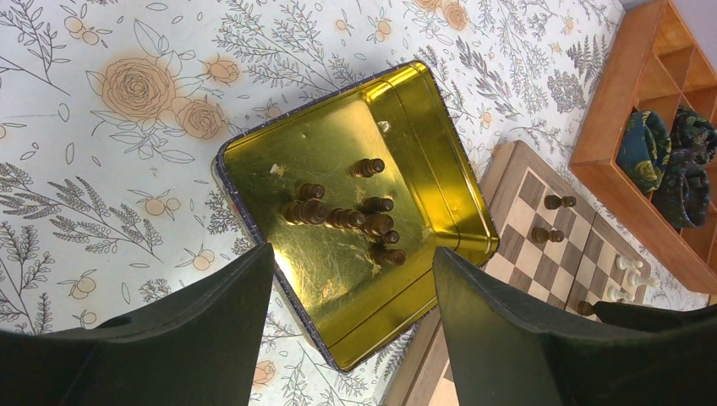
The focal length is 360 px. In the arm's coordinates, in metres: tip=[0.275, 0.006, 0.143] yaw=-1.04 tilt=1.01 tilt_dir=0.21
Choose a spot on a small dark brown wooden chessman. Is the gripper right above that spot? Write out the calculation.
Small dark brown wooden chessman: at (369, 167)
Where the gripper would land: (275, 241)
Offset right in the picture ~ 0.068 m
Offset up in the picture ~ 0.058 m
Picture right, in the arm's axes = (cos(yaw), sin(yaw)) = (cos(-1.04), sin(-1.04)) = (0.506, -0.862)
Picture up, in the arm's axes = (-sin(yaw), cos(yaw)) = (0.862, 0.506)
Move = offset right * picture right + offset up * picture up = 0.068 * (0.506, -0.862) + 0.058 * (0.862, 0.506) = (0.084, -0.029) m
New position = tip + move = (0.275, 0.006) + (0.084, -0.029) = (0.359, -0.023) m
Distance to move = sqrt(0.084**2 + (-0.029)**2) = 0.089 m
Lined up (within 0.02 m)? 0.089 >= 0.02, so no
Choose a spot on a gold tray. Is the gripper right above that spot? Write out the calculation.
Gold tray: at (359, 300)
Where the gripper would land: (275, 241)
Offset right in the picture ~ 0.069 m
Offset up in the picture ~ -0.049 m
Picture right, in the arm's axes = (cos(yaw), sin(yaw)) = (cos(-1.04), sin(-1.04)) = (0.506, -0.862)
Picture up, in the arm's axes = (-sin(yaw), cos(yaw)) = (0.862, 0.506)
Move = offset right * picture right + offset up * picture up = 0.069 * (0.506, -0.862) + (-0.049) * (0.862, 0.506) = (-0.007, -0.084) m
New position = tip + move = (0.275, 0.006) + (-0.007, -0.084) = (0.268, -0.078) m
Distance to move = sqrt((-0.007)**2 + (-0.084)**2) = 0.084 m
Lined up (within 0.02 m)? 0.084 >= 0.02, so no
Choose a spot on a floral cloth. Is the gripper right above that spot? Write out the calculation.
Floral cloth: at (646, 147)
Where the gripper would land: (275, 241)
Offset right in the picture ~ 0.377 m
Offset up in the picture ~ 0.097 m
Picture right, in the arm's axes = (cos(yaw), sin(yaw)) = (cos(-1.04), sin(-1.04)) = (0.506, -0.862)
Picture up, in the arm's axes = (-sin(yaw), cos(yaw)) = (0.862, 0.506)
Move = offset right * picture right + offset up * picture up = 0.377 * (0.506, -0.862) + 0.097 * (0.862, 0.506) = (0.274, -0.276) m
New position = tip + move = (0.275, 0.006) + (0.274, -0.276) = (0.549, -0.270) m
Distance to move = sqrt(0.274**2 + (-0.276)**2) = 0.389 m
Lined up (within 0.02 m)? 0.389 >= 0.02, so no
